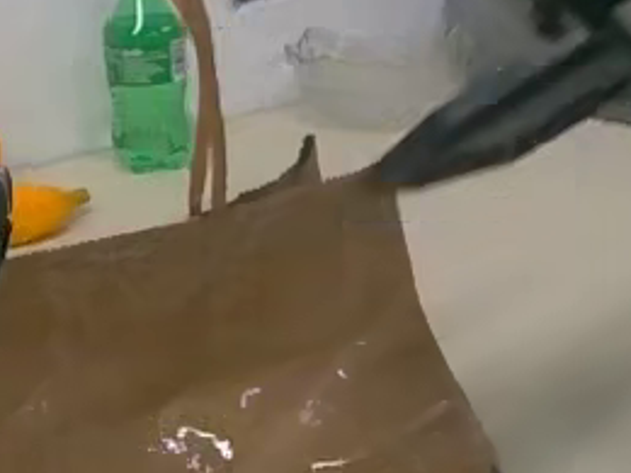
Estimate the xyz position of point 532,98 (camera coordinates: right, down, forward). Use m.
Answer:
(0.058, -0.037, 0.257)

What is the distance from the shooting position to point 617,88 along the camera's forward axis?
0.255 meters

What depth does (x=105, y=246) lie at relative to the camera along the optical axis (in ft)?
0.830

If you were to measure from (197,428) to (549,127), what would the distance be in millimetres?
131

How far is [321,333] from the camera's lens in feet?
0.966

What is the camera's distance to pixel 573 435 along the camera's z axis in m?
0.383

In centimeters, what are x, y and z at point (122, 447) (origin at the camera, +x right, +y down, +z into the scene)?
(-5.4, 5.9, 27.6)

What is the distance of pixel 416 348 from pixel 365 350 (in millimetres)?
17

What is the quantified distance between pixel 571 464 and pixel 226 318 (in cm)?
15.9

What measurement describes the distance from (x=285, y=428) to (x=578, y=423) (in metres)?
0.150

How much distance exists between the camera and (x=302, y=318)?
289 mm

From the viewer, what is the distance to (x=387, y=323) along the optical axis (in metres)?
0.301

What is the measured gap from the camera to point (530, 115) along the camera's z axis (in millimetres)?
258

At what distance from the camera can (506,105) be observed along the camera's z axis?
0.259 m

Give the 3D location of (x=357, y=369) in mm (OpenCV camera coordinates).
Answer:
(13, 40, 299)

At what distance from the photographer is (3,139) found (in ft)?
2.353
